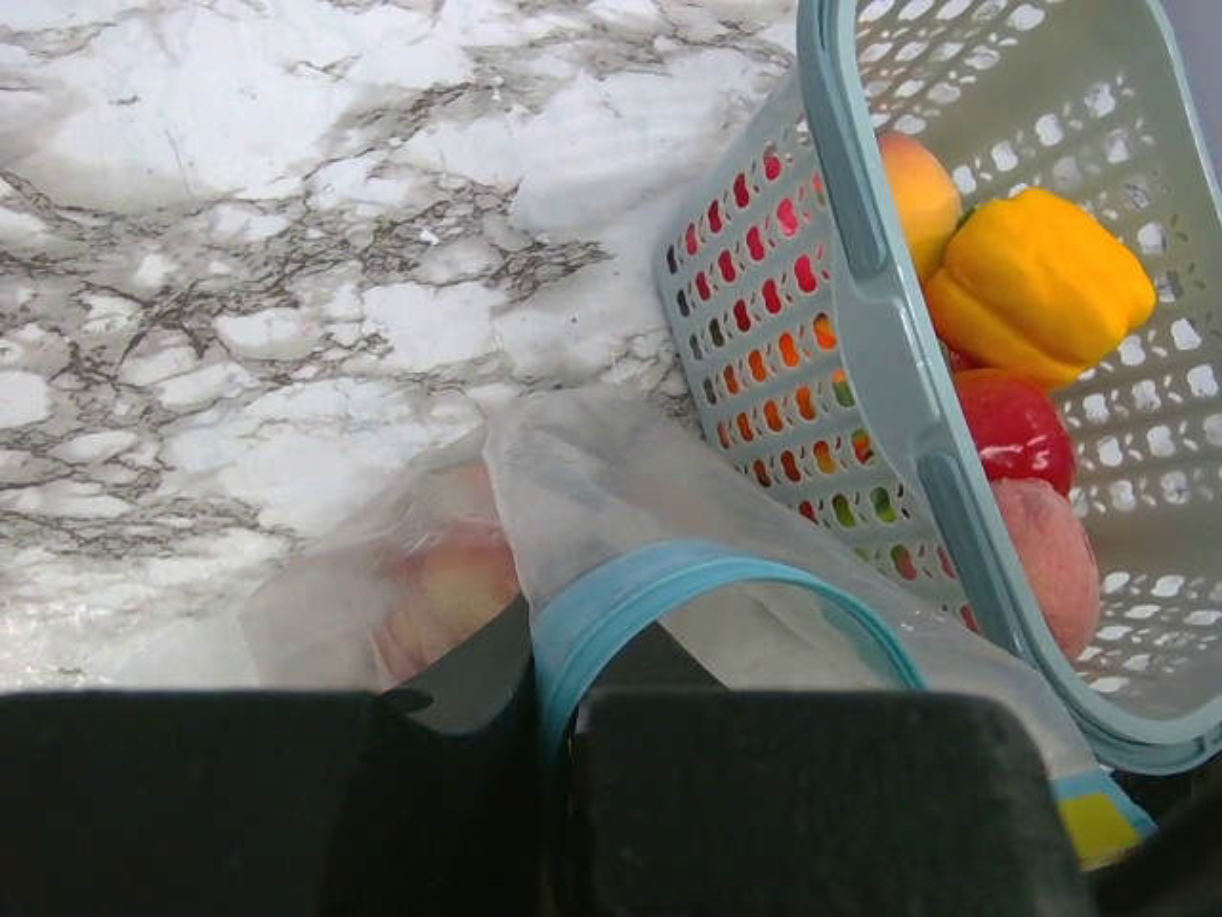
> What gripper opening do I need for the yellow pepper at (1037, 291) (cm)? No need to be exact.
~8 cm
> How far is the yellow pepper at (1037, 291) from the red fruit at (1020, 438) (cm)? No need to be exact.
~6 cm
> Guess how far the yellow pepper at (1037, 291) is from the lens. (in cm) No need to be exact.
~31 cm
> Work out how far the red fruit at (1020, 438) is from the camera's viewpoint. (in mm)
~301 mm
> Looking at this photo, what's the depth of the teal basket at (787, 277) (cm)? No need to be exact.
~28 cm
